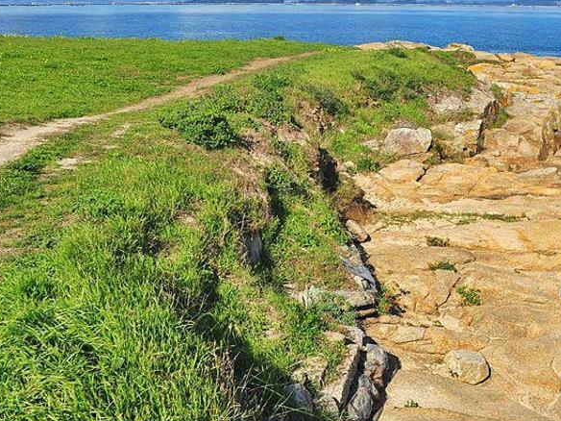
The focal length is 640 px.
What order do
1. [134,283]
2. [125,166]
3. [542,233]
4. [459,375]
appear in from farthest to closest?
[542,233] → [125,166] → [459,375] → [134,283]

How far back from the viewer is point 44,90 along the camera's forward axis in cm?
1893

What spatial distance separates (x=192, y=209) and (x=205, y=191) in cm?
62

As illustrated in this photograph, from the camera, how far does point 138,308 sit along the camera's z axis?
5821 millimetres

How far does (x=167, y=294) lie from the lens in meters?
6.55

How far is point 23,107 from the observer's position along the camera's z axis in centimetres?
1631

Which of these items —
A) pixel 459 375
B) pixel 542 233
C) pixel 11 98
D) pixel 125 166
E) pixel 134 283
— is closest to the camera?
pixel 134 283

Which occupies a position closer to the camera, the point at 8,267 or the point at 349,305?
the point at 8,267

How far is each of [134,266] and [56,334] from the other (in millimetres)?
1836

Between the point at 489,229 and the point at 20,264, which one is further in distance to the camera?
the point at 489,229

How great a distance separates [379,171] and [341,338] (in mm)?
11545

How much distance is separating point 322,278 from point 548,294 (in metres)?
4.23

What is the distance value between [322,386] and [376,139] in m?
15.0

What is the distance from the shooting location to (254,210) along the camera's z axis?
11.3 meters

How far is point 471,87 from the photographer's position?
27.8 m

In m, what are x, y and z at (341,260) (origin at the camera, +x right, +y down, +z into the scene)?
(1.09, 0.87, 11.31)

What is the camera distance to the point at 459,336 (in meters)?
10.2

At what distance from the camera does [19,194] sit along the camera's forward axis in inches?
387

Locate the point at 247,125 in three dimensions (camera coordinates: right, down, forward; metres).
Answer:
(-0.78, -2.09, 15.85)

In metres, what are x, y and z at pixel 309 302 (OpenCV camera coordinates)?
(0.42, 1.28, 8.98)

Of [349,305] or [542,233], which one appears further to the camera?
[542,233]

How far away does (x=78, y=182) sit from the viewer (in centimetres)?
1043

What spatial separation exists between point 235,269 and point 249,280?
28 centimetres
